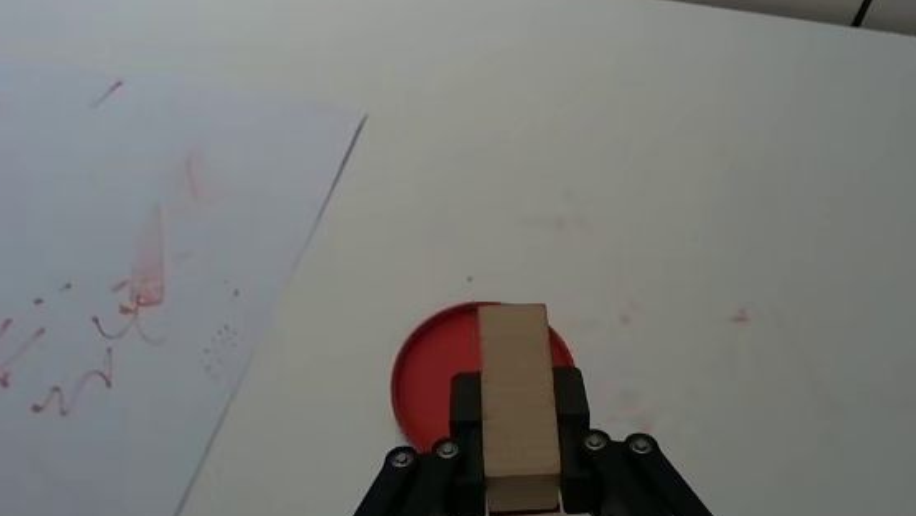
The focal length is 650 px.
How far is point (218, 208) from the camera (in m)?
0.276
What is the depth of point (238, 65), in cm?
33.0
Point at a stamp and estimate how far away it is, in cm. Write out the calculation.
Location: (518, 371)
Edge pixels: (514, 305), (523, 509)
Span in pixels = √((523 - 514)² + (509 - 305)²) = 204 px
Physical span ≈ 4.8 cm
Distance from the camera = focal length × physical span / span in pixels = 650 × 4.8 / 204 = 15.3 cm
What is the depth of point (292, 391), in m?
0.228
